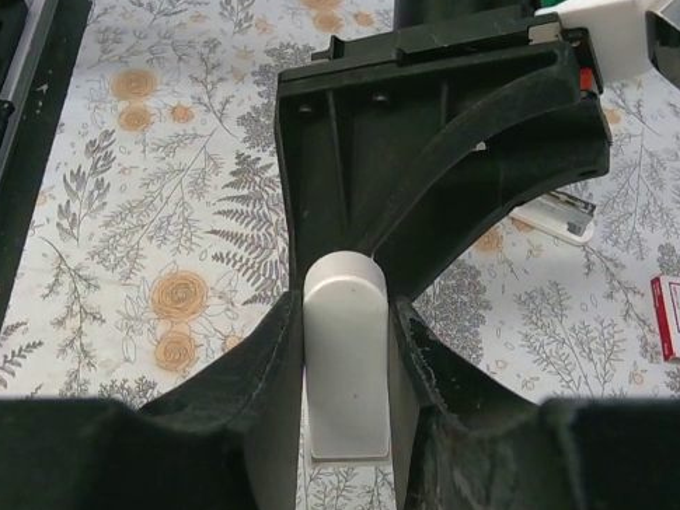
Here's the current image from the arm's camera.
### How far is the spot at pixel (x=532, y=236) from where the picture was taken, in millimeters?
It's 446 millimeters away.

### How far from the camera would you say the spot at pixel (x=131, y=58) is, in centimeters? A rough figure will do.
Roughly 50 centimeters from the viewpoint.

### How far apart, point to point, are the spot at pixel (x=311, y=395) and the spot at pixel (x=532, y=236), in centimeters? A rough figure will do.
It's about 35 centimeters.

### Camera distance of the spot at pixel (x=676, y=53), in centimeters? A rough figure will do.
Approximately 16 centimeters.

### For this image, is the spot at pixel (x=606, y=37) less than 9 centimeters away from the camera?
No

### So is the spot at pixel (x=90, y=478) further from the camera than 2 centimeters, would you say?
Yes

